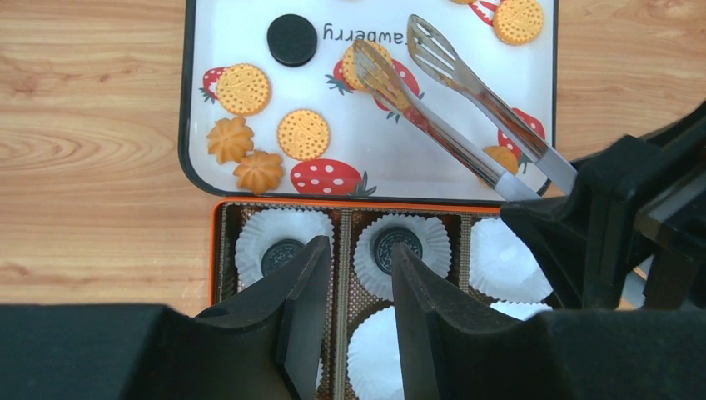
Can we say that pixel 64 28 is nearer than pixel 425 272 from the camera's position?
No

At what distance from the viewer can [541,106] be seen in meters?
0.36

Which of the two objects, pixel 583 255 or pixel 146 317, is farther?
pixel 583 255

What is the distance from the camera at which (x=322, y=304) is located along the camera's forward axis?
0.422 ft

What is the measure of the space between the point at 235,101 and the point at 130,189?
0.419 ft

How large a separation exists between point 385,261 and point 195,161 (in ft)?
0.65

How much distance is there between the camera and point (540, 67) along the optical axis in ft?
1.18

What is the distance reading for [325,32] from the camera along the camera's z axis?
346 millimetres

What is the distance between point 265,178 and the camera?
1.052 feet

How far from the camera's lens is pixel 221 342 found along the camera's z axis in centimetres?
4.4

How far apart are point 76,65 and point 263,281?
1.192 ft

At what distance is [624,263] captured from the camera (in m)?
0.12

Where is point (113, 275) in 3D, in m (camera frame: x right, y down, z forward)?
(-0.227, 0.066, 0.328)

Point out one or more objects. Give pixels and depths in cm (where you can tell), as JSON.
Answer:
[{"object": "white strawberry-printed tray", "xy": [250, 32], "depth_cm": 33.9}, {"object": "orange compartment box", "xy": [275, 204], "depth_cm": 29.9}, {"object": "golden round cookie", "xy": [347, 72]}]

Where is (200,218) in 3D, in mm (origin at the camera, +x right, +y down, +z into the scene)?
(-149, 14, 336)

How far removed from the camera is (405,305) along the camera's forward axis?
10.0 centimetres

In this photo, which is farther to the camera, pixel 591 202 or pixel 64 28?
pixel 64 28

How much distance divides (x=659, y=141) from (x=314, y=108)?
0.872ft
